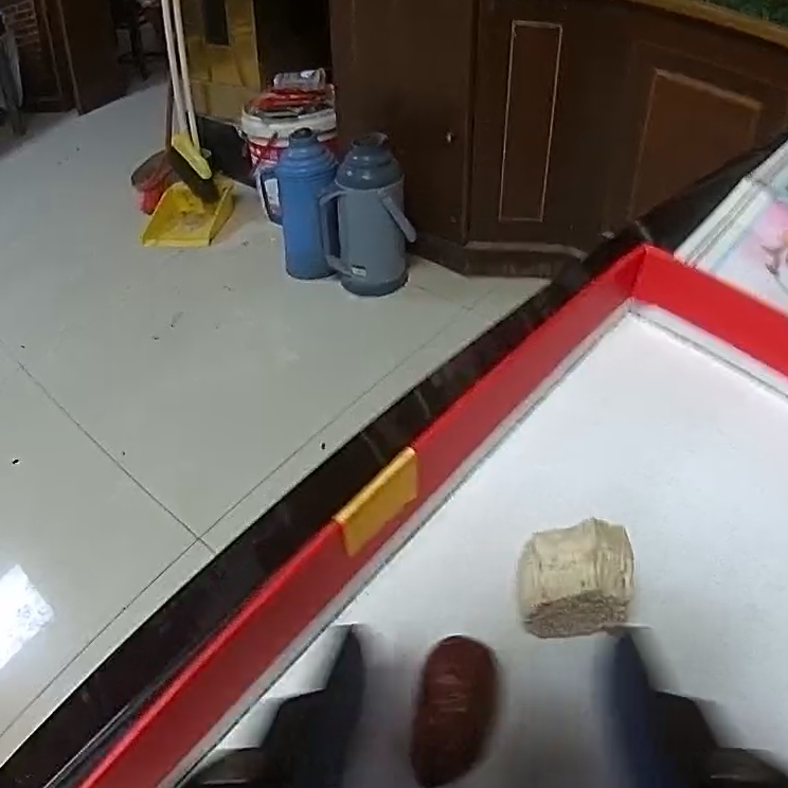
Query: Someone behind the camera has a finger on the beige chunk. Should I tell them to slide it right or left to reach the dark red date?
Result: Left.
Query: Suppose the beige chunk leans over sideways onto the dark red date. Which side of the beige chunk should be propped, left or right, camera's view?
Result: Left.
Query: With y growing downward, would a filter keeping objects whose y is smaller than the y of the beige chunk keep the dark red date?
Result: No.
